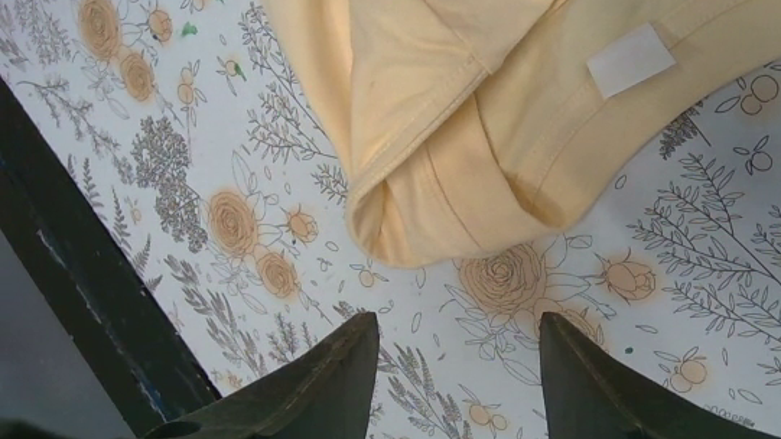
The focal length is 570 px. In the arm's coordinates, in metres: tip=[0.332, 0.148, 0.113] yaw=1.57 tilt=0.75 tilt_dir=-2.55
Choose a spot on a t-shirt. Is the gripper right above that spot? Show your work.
T-shirt: at (441, 26)
Spot straight below the gripper: (571, 240)
Gap right in the image ≈ -0.041 m
Gap up in the image ≈ 0.083 m
Image right, in the arm's axes = (cos(yaw), sin(yaw)) = (cos(1.57), sin(1.57)) = (0.001, 1.000)
Image up, in the arm's axes = (-sin(yaw), cos(yaw)) = (-1.000, 0.001)
Move = gap right · image right + gap up · image up = -0.041 · (0.001, 1.000) + 0.083 · (-1.000, 0.001) = (-0.083, -0.041) m
Target = tip + move = (0.332, 0.148) + (-0.083, -0.041) = (0.249, 0.107) m
Distance to move = √((-0.083)² + (-0.041)²) = 0.093 m
Lined up (within 0.02 m)? 0.093 ≥ 0.02, so no
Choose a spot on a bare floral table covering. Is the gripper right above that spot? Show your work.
Bare floral table covering: at (742, 267)
Spot straight below the gripper: (571, 240)
Gap right in the image ≈ 0.065 m
Gap up in the image ≈ -0.002 m
Image right, in the arm's axes = (cos(yaw), sin(yaw)) = (cos(1.57), sin(1.57)) = (0.001, 1.000)
Image up, in the arm's axes = (-sin(yaw), cos(yaw)) = (-1.000, 0.001)
Move = gap right · image right + gap up · image up = 0.065 · (0.001, 1.000) + (-0.002) · (-1.000, 0.001) = (0.002, 0.065) m
Target = tip + move = (0.332, 0.148) + (0.002, 0.065) = (0.334, 0.213) m
Distance to move = √(0.002² + 0.065²) = 0.065 m
Lined up (within 0.02 m)? 0.065 ≥ 0.02, so no
